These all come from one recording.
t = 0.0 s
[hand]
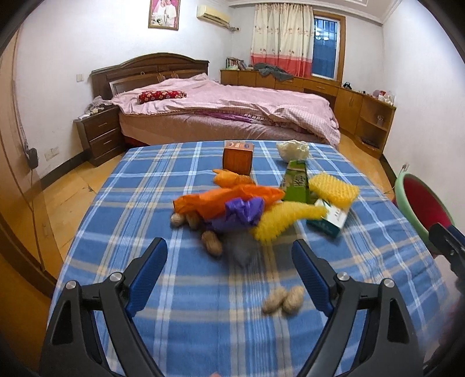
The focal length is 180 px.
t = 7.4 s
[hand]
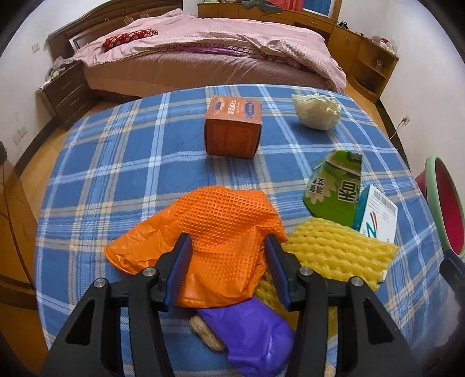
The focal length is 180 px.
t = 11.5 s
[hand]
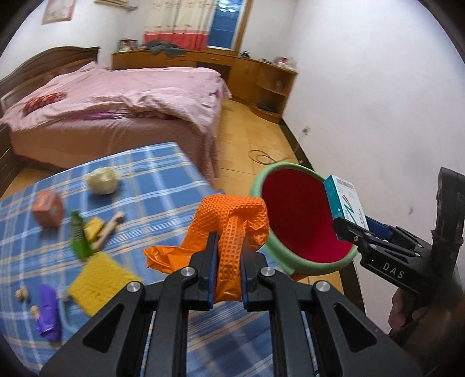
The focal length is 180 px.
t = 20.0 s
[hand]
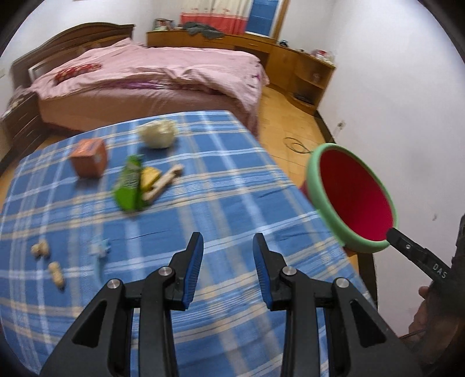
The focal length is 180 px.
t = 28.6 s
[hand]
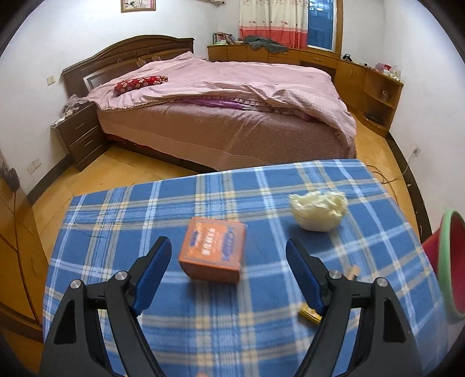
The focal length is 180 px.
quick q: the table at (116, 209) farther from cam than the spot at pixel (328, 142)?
No.
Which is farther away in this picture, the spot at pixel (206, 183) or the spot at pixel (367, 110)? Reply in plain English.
My answer is the spot at pixel (367, 110).
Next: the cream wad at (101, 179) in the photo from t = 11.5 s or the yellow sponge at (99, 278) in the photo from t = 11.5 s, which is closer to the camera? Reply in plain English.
The yellow sponge is the nearer one.
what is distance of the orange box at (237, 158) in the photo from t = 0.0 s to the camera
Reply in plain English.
That's 29.1 centimeters.
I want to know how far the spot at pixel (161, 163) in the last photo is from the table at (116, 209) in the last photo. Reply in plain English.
~103.9 centimeters
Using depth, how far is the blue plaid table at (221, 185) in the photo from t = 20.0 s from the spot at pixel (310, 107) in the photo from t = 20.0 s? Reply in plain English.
It's about 241.2 centimeters.
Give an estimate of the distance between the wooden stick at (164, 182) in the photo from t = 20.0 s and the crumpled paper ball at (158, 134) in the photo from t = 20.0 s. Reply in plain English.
Best guess: 8.7 centimeters.
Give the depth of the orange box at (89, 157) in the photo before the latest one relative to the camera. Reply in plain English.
Roughly 18.5 centimeters.
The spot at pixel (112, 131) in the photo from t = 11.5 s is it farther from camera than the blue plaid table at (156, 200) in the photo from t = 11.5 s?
Yes.
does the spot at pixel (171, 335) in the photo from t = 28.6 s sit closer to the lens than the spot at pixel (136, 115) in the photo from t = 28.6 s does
Yes.
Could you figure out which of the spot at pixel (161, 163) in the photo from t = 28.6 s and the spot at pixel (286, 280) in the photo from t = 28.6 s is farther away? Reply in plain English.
the spot at pixel (161, 163) in the photo from t = 28.6 s
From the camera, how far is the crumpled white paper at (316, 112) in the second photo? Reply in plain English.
Estimated at 18.0 centimeters.
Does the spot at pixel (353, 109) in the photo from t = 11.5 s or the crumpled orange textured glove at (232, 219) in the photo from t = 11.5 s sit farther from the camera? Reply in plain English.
The spot at pixel (353, 109) in the photo from t = 11.5 s sits farther back.
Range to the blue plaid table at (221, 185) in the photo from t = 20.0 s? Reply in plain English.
Somewhere near 24.7 centimeters.
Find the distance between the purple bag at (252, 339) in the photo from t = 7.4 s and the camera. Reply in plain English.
Maybe 6.6 centimeters.
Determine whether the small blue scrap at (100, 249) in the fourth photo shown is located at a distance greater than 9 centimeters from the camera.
Yes.
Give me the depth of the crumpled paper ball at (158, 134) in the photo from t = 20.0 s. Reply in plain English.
Close to 25.1 centimeters.
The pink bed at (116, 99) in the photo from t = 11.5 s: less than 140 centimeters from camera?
Yes.
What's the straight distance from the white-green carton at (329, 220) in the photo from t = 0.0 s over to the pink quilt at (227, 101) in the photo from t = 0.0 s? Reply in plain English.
My estimate is 103.4 centimeters.
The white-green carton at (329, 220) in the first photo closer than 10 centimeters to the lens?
No.
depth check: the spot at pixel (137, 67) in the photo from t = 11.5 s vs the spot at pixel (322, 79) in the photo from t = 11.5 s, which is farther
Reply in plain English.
The spot at pixel (137, 67) in the photo from t = 11.5 s is further away.
